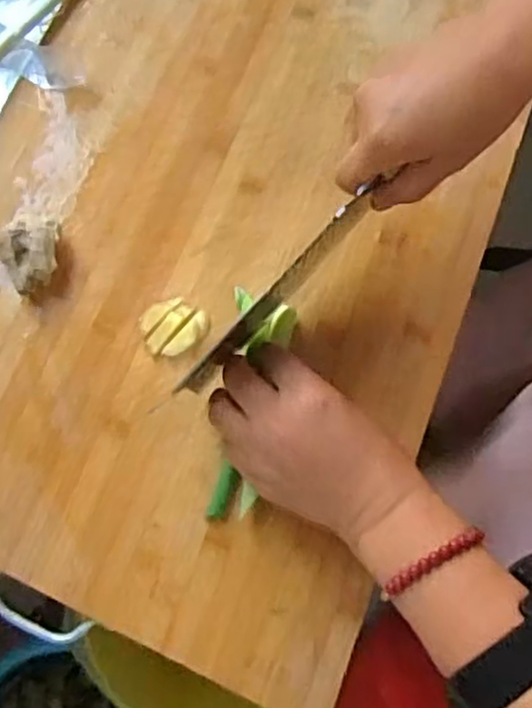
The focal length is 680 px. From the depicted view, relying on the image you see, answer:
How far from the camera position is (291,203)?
506mm

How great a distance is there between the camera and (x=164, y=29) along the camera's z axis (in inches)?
20.69

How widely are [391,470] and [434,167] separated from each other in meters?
0.17

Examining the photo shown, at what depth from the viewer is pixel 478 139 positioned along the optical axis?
1.184 ft

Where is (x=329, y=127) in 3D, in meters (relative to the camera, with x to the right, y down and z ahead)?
(0.048, -0.175, 0.510)

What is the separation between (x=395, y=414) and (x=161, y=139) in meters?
0.27

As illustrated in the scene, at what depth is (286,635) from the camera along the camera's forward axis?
461mm

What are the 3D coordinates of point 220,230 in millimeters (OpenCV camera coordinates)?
(-35, -93, 501)

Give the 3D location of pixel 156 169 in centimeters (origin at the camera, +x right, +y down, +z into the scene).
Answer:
(-8.5, -14.4, 50.5)

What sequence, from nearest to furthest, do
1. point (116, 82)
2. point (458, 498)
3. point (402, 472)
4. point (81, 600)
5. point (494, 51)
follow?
point (494, 51), point (402, 472), point (81, 600), point (116, 82), point (458, 498)

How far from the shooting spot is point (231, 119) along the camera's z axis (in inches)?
20.30

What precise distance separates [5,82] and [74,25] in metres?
0.08

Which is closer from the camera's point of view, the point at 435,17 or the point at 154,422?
the point at 154,422

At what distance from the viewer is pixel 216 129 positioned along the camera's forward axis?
0.51 m

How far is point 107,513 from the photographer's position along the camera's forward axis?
466 mm

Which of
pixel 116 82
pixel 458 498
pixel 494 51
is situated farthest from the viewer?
pixel 458 498

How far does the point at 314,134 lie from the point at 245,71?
80 mm

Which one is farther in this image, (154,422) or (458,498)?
(458,498)

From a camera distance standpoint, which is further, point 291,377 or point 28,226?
point 28,226

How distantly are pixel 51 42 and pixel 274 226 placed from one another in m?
0.24

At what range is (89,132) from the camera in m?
0.51

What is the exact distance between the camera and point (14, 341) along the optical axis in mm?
478

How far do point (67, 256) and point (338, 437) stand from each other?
23.5 centimetres
